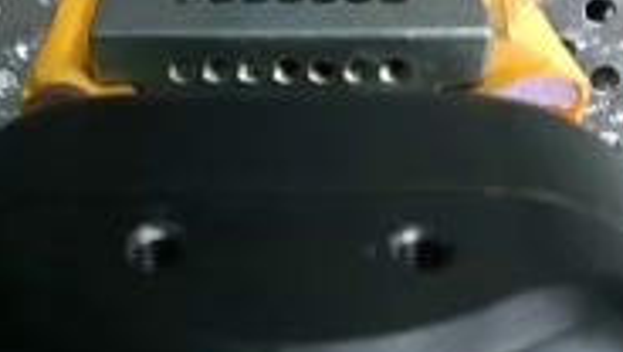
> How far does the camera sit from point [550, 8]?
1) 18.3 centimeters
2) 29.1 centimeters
2
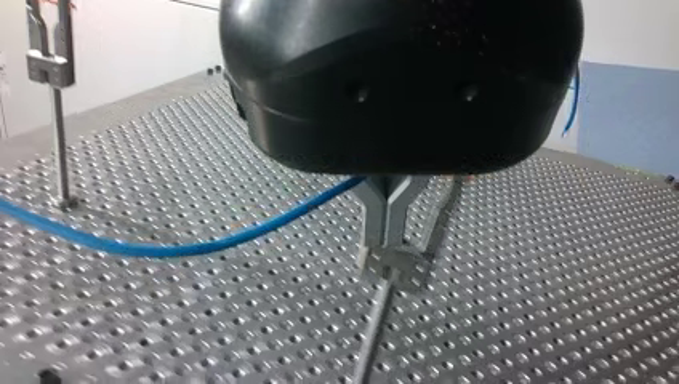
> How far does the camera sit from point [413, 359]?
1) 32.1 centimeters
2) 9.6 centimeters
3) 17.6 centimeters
1
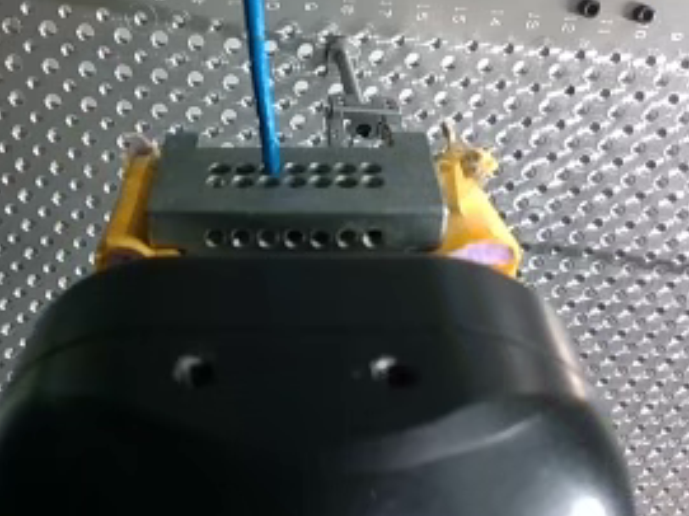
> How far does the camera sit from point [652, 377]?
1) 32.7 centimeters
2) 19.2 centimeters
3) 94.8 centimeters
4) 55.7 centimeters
4
